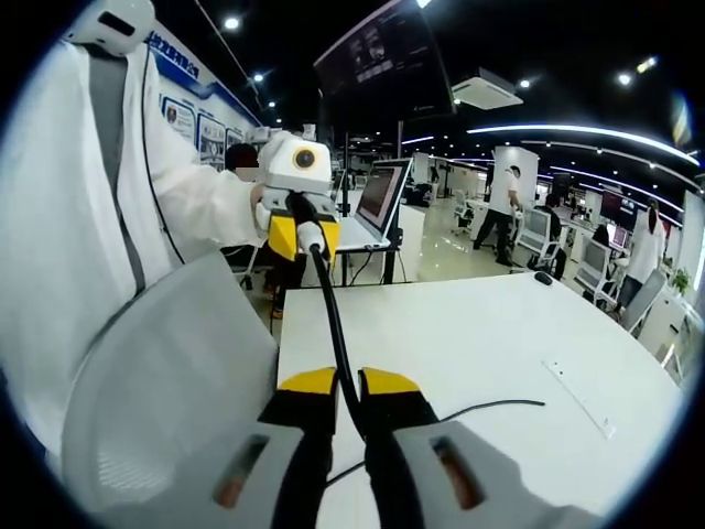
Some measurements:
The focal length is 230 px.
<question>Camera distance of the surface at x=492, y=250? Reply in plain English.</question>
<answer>From the lens, the surface at x=492, y=250 is about 147.7 in away.</answer>
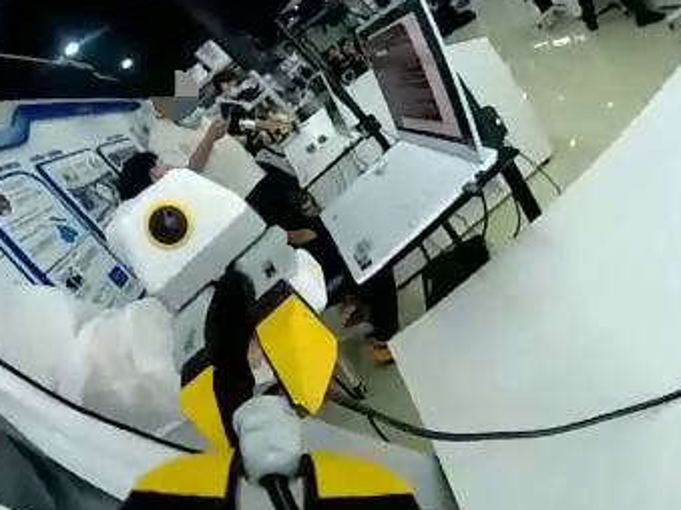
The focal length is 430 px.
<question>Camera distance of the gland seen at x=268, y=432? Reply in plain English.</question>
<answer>From the lens, the gland seen at x=268, y=432 is about 4.6 in away.</answer>
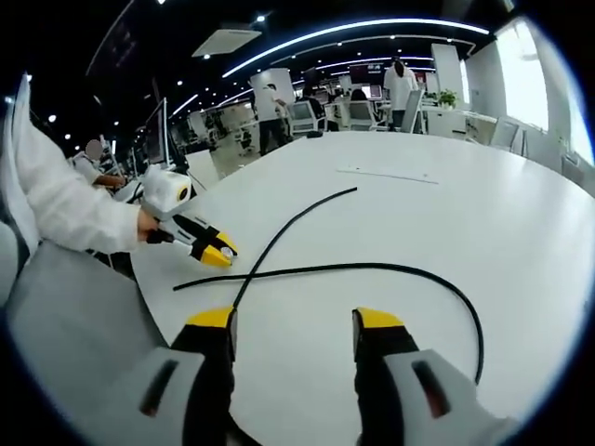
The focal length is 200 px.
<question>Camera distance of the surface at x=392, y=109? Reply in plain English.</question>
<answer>From the lens, the surface at x=392, y=109 is about 79.8 in away.</answer>
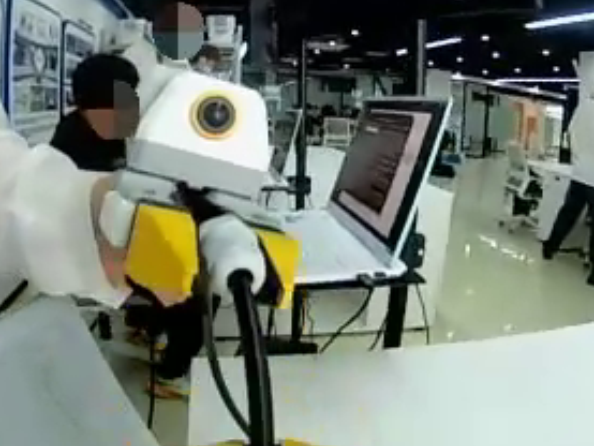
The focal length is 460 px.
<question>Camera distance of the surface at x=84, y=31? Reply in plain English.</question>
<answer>From the lens, the surface at x=84, y=31 is about 124.8 in away.</answer>
